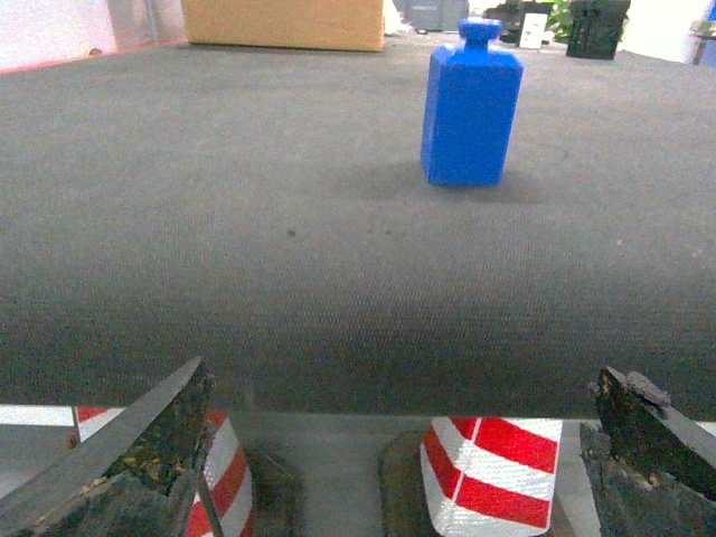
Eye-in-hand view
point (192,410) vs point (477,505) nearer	Point (192,410)
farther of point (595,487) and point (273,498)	Point (273,498)
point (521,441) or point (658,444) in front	Point (658,444)
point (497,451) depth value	69.8 centimeters
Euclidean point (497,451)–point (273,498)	44.0 centimeters
